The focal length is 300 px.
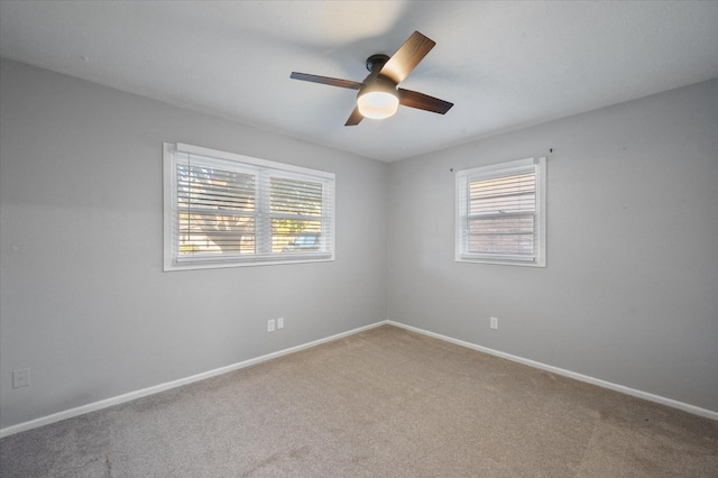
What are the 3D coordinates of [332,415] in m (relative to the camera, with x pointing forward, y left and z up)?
(2.23, 0.20, -1.31)

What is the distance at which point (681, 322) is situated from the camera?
2346 millimetres

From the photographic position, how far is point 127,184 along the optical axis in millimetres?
2436

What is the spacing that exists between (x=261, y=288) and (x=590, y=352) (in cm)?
325

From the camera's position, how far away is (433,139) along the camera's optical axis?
3578mm

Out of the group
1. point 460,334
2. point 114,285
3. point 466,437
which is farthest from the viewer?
point 460,334

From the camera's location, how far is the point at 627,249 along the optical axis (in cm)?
257

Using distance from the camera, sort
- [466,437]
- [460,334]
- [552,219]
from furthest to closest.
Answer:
[460,334] → [552,219] → [466,437]

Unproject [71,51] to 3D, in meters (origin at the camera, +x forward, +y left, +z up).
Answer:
(1.92, 1.84, 1.20)

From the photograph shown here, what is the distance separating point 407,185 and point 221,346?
3.07 meters

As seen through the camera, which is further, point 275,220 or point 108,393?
point 275,220

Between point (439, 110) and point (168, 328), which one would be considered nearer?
point (439, 110)

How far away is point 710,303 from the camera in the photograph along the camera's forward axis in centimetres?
224

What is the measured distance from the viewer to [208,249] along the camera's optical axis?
9.43 ft

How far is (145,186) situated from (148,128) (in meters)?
0.50

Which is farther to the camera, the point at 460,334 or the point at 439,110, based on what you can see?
the point at 460,334

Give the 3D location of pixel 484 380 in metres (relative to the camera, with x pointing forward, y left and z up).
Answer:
(2.77, -1.16, -1.31)

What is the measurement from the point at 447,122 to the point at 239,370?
325 cm

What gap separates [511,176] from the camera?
332cm

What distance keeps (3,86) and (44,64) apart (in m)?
0.28

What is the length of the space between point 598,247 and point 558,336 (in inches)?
36.7

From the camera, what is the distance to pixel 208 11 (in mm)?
1604

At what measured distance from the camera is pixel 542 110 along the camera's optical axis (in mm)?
2771
